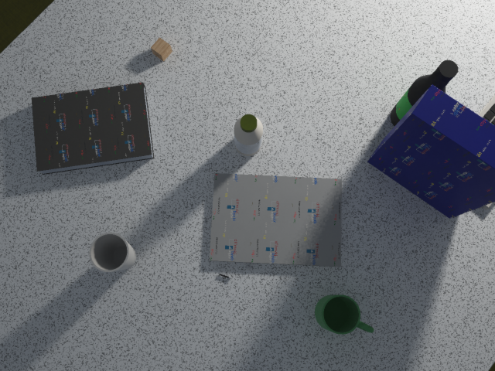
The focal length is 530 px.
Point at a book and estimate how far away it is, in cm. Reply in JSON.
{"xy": [91, 128], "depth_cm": 102.2}
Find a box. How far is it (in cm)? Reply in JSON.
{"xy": [441, 154], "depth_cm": 81.7}
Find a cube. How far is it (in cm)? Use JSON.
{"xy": [162, 49], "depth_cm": 105.7}
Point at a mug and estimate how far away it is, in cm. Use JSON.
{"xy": [339, 314], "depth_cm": 97.7}
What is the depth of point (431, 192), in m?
0.966
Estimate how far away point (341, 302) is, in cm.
98.2
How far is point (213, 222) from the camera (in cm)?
100.4
